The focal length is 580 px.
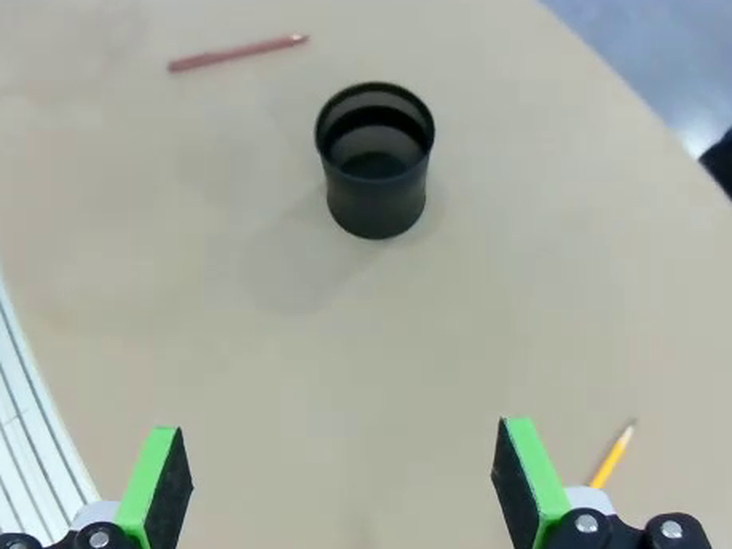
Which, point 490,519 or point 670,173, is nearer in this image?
point 490,519

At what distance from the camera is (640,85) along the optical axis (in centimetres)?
167.5

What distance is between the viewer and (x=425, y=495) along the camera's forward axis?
15.84 inches

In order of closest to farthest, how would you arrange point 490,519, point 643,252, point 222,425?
point 490,519 < point 222,425 < point 643,252

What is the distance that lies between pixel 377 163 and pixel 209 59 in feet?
0.695

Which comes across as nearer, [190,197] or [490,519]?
[490,519]

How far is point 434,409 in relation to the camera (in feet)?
1.390

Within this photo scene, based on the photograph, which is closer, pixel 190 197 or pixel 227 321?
pixel 227 321

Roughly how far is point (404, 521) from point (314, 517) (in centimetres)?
6.5

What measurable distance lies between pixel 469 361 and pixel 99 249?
32.9cm

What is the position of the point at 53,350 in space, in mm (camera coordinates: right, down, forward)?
(-267, 65, 444)

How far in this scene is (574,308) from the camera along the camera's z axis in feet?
1.463

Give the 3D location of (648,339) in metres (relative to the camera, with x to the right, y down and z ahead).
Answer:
(0.232, 0.052, 0.435)

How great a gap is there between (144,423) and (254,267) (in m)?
0.155

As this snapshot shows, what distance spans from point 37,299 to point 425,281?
0.340 metres

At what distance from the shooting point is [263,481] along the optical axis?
16.06 inches

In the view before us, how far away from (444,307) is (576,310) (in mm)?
108

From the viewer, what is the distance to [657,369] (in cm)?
42.6

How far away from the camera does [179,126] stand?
51.4 cm

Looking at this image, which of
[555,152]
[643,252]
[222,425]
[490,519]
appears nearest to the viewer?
[490,519]

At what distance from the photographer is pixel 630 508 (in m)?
0.391

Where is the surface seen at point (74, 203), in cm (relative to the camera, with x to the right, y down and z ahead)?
(-27.1, -6.7, 49.1)

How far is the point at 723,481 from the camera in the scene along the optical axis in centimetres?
39.2
